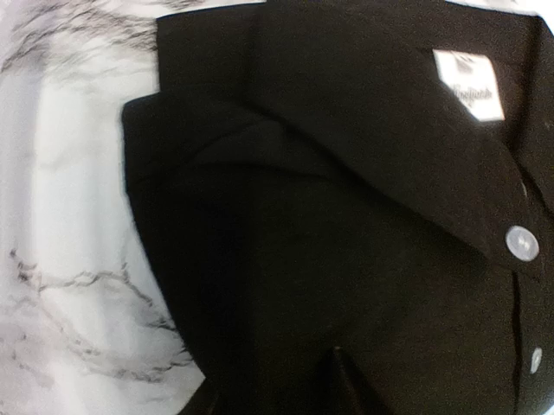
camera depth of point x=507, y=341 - 9.6 cm
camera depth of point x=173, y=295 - 9.1 cm
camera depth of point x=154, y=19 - 9.0 cm
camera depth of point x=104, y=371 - 8.6 cm
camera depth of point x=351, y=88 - 9.5 cm
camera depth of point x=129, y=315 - 8.9 cm
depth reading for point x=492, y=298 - 10.0 cm
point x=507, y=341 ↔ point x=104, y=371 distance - 17.1 cm
